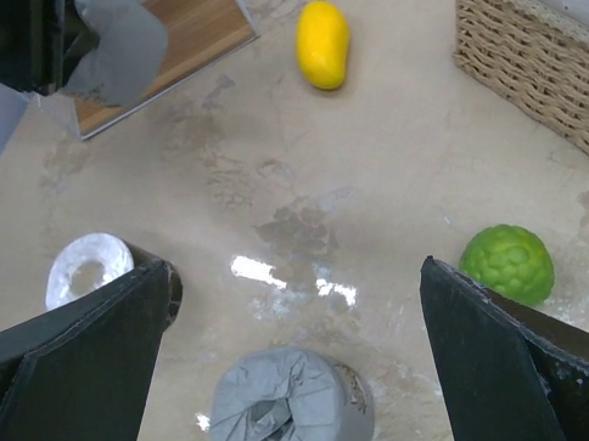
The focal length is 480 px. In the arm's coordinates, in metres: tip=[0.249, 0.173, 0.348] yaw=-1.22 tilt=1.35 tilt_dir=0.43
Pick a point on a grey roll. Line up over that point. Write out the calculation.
Grey roll: at (291, 429)
Spot straight below the gripper: (417, 386)
Offset right in the picture ≈ -0.081 m
Offset up in the picture ≈ -0.038 m
Picture right, in the arm's axes = (cos(yaw), sin(yaw)) = (cos(-1.22), sin(-1.22)) = (0.344, -0.939)
Picture up, in the arm's axes = (-sin(yaw), cos(yaw)) = (0.939, 0.344)
Move = offset right × picture right + offset up × picture up = -0.081 × (0.344, -0.939) + (-0.038) × (0.939, 0.344) = (-0.064, 0.063) m
Goal = tip + move = (0.249, 0.173) + (-0.064, 0.063) = (0.185, 0.236) m
Distance to move = √((-0.064)² + 0.063²) = 0.090 m
Lined up before moving (within 0.02 m)? 0.090 ≥ 0.02, so no
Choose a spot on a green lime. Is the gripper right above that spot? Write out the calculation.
Green lime: at (504, 258)
Spot straight below the gripper: (417, 386)
Offset right in the picture ≈ 0.087 m
Offset up in the picture ≈ 0.085 m
Picture right, in the arm's axes = (cos(yaw), sin(yaw)) = (cos(-1.22), sin(-1.22)) = (0.344, -0.939)
Picture up, in the arm's axes = (-sin(yaw), cos(yaw)) = (0.939, 0.344)
Move = offset right × picture right + offset up × picture up = 0.087 × (0.344, -0.939) + 0.085 × (0.939, 0.344) = (0.110, -0.052) m
Goal = tip + move = (0.249, 0.173) + (0.110, -0.052) = (0.359, 0.121) m
Distance to move = √(0.110² + (-0.052)²) = 0.122 m
Lined up (within 0.02 m)? 0.122 ≥ 0.02, so no
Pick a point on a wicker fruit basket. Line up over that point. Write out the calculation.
Wicker fruit basket: at (564, 45)
Spot straight below the gripper: (417, 386)
Offset right in the picture ≈ 0.158 m
Offset up in the picture ≈ 0.239 m
Picture right, in the arm's axes = (cos(yaw), sin(yaw)) = (cos(-1.22), sin(-1.22)) = (0.344, -0.939)
Picture up, in the arm's axes = (-sin(yaw), cos(yaw)) = (0.939, 0.344)
Move = offset right × picture right + offset up × picture up = 0.158 × (0.344, -0.939) + 0.239 × (0.939, 0.344) = (0.279, -0.066) m
Goal = tip + move = (0.249, 0.173) + (0.279, -0.066) = (0.528, 0.107) m
Distance to move = √(0.279² + (-0.066)²) = 0.287 m
Lined up before moving (within 0.02 m)? 0.287 ≥ 0.02, so no
